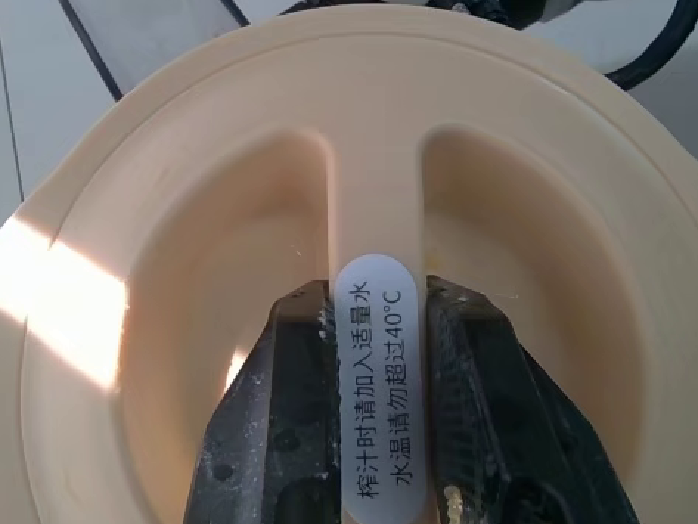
**Question:** Camera distance of pixel 151,383? Tell me briefly.
**Answer:** Roughly 104 mm from the viewpoint.

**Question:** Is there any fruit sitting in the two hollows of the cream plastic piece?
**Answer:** No, there's no fruit in them.

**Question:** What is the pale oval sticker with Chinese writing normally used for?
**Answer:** It gives the user instructions, telling them to add a suitable amount of water when juicing and keep it at or below 40°C.

**Question:** Pixel 453,369 from the cream lid at 216,235, distance? Answer in a sentence.
**Answer:** It's about 59 mm.

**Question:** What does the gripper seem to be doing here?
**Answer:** It seems to be gripping or about to grip the raised bar across the middle of the round cream-coloured plastic piece.

